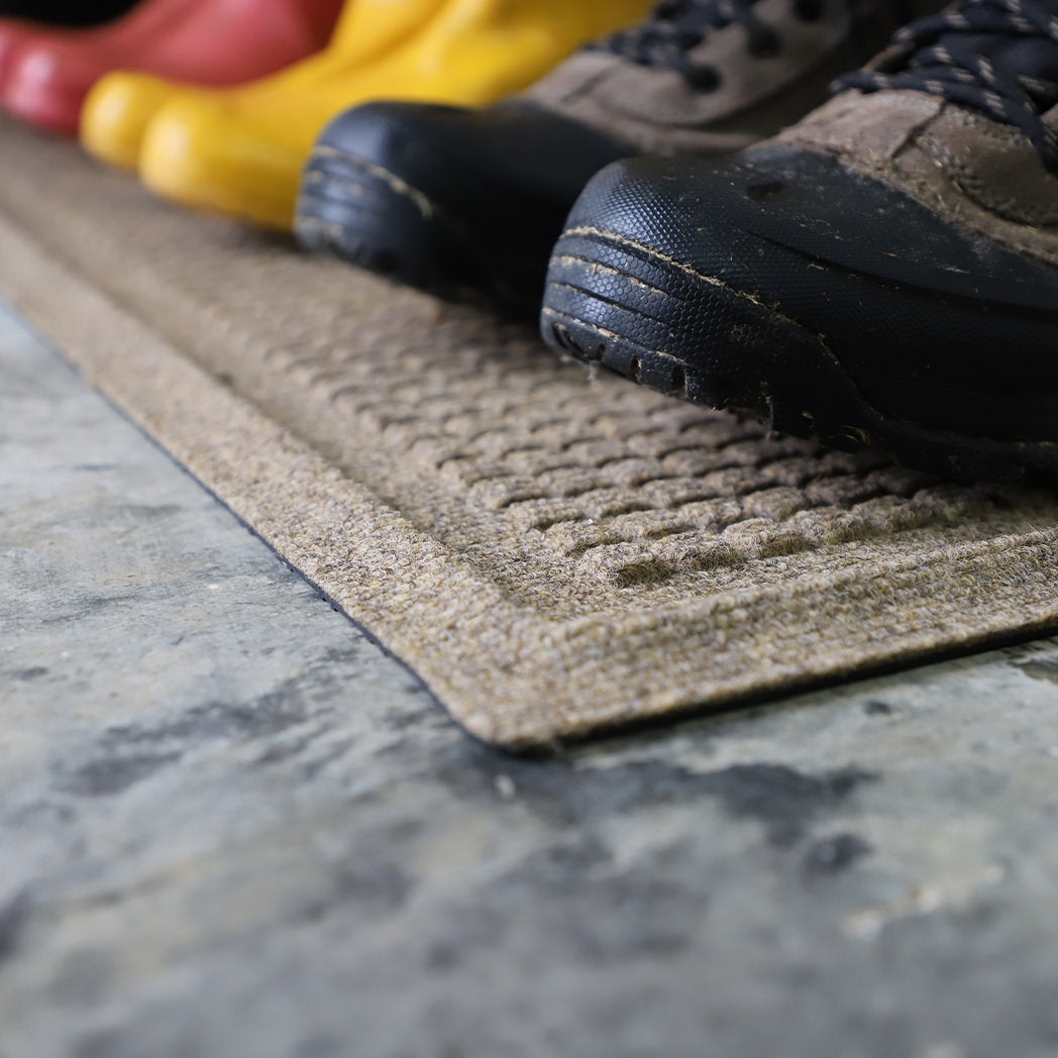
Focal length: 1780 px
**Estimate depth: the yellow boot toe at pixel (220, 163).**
The yellow boot toe at pixel (220, 163) sits about 667 mm away.

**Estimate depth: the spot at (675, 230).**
The spot at (675, 230) sits about 461 mm away.

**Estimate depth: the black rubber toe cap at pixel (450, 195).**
The black rubber toe cap at pixel (450, 195) sits about 554 mm away.

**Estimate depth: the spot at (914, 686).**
The spot at (914, 686) sits about 406 mm away.

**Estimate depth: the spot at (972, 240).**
The spot at (972, 240) sits about 469 mm away.

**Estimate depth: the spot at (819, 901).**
The spot at (819, 901) sits about 355 mm away.

